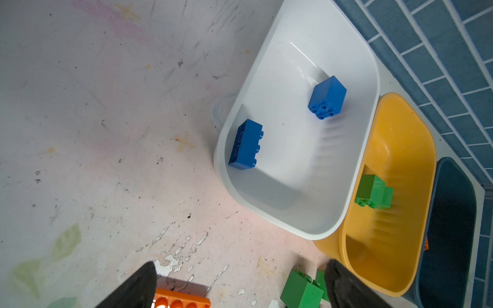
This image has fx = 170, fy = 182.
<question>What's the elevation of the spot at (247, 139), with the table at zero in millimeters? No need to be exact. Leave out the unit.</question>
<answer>33</answer>
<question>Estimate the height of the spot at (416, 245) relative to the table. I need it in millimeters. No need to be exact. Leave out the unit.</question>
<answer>65</answer>
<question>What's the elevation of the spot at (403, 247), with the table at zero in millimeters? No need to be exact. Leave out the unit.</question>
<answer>51</answer>
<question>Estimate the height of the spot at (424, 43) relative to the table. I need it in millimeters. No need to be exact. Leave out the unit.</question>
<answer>45</answer>
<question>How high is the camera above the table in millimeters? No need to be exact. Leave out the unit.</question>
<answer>200</answer>
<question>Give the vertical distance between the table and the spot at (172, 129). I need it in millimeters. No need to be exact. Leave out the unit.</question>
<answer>0</answer>
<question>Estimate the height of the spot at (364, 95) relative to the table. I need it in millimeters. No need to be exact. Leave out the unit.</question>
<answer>54</answer>
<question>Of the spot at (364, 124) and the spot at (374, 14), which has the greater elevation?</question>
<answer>spot at (364, 124)</answer>
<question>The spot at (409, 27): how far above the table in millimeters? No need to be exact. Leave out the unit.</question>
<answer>41</answer>
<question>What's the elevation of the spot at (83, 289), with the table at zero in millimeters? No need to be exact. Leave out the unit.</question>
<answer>0</answer>
